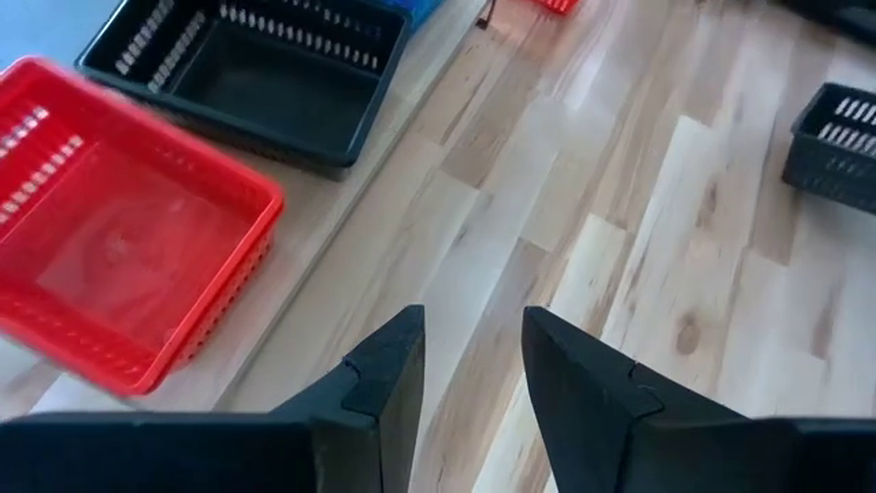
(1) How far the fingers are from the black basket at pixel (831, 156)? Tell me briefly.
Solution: About 43 centimetres.
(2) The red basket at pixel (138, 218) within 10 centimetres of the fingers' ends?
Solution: no
